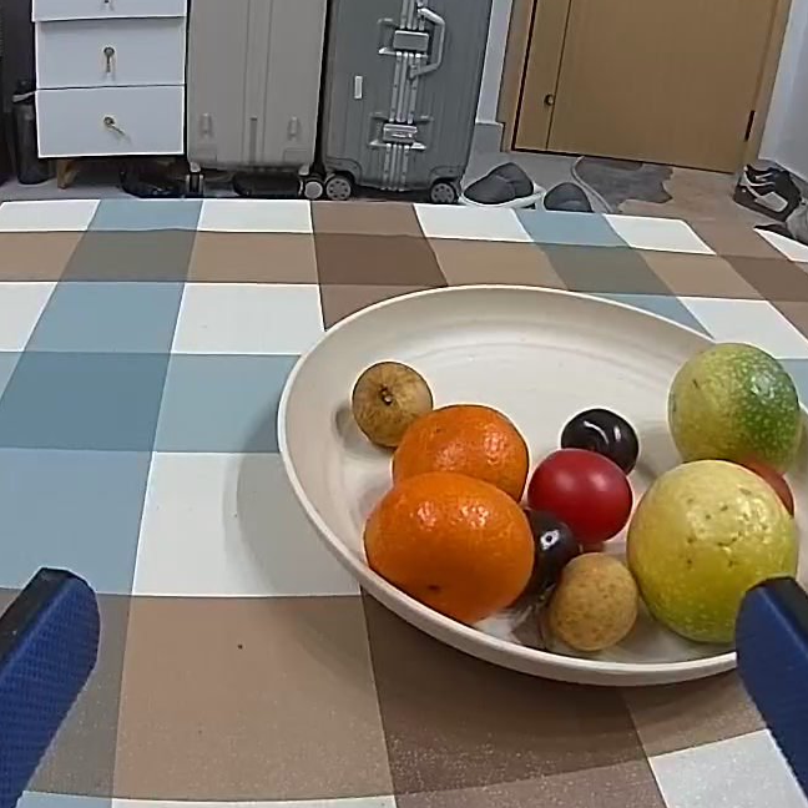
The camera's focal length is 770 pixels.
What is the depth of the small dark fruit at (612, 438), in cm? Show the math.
True size ≈ 2.9 cm
Edge pixels: (568, 421), (639, 449)
Size in pixels = √((639 - 568)² + (449 - 421)²) = 76 px
Distance from the camera = focal length · true size / size in pixels = 770 · 2.9 / 76 = 29.4 cm
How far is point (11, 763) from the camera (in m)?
0.07
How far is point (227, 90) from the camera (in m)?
1.76
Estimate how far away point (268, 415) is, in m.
0.31
